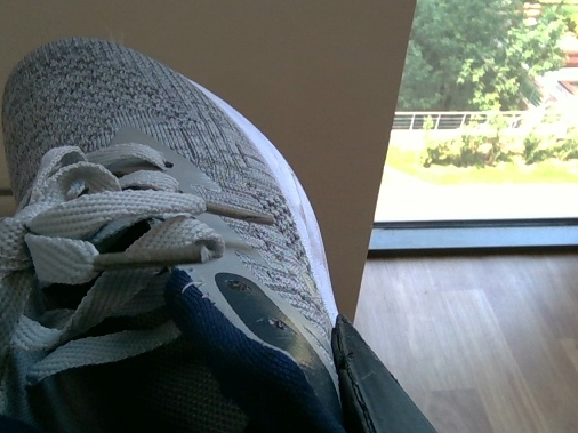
Note to self: check how much farther the spot at (x=563, y=424) is from the camera than the spot at (x=2, y=247).
(a) 41.2 cm
(b) 9.6 cm
(c) 85.2 cm
(d) 19.9 cm
(c)
Give an estimate of the distance between the spot at (x=563, y=424) and the spot at (x=321, y=2).
(a) 99.5 cm
(b) 55.7 cm
(a)
Could you tell me how far apart the spot at (x=225, y=335) and the spot at (x=64, y=54) really are?
(a) 27.6 cm
(b) 51.9 cm
(c) 14.7 cm
(c)
Along the viewing direction, how far away is the spot at (x=321, y=2)?
(a) 10.4 cm
(b) 37.9 cm
(c) 19.8 cm
(d) 72.3 cm
(b)
How far would I have to move to get from the spot at (x=83, y=174) to the spot at (x=2, y=247) in a straight line?
(a) 4.1 cm
(b) 2.2 cm
(b)
Need depth of the spot at (x=64, y=54) from the camera.
(a) 33.4 cm
(b) 16.7 cm
(b)
Camera distance of the spot at (x=83, y=174)?
(a) 9.7 cm
(b) 15.4 cm
(c) 3.9 cm
(d) 6.2 cm
(a)
